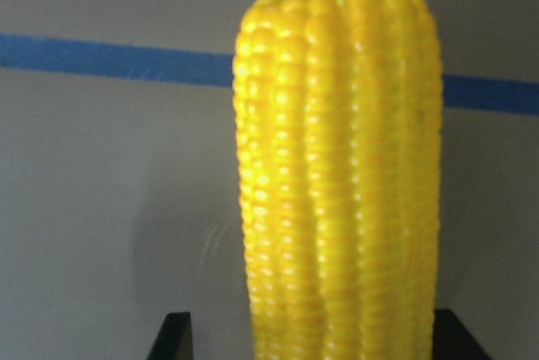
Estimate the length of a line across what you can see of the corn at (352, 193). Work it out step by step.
True size ≈ 4.5 cm
Endpoints: (241, 193), (438, 193)
Size in pixels = 438 - 241 = 197 px
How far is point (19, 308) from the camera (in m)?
0.156
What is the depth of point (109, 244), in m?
0.153
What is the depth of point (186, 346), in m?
0.145
